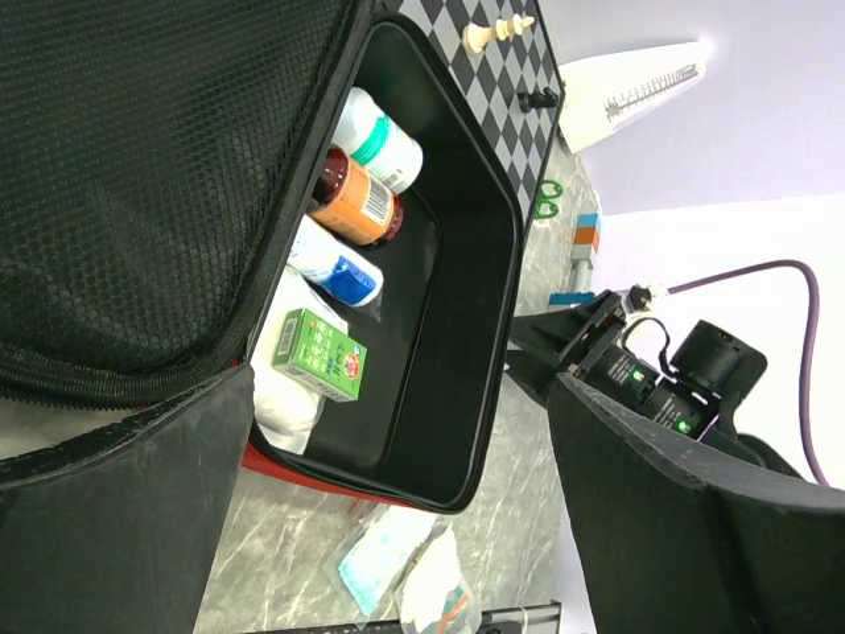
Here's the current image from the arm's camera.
Operator: What width must the gripper clear to close on the green box? (in centimeters)
Robot: 3.7 cm
Operator: What's the as-the-crow-flies distance from the white bottle located at (x=367, y=135) to the brown bottle located at (x=357, y=208)? (in centimeters)
Robot: 4.8 cm
Operator: What's the camera's distance to the white bottle located at (x=367, y=135)? (in centimeters)
Robot: 31.9 cm
Operator: Depth reading at the green box? (in centimeters)
Robot: 29.4 cm
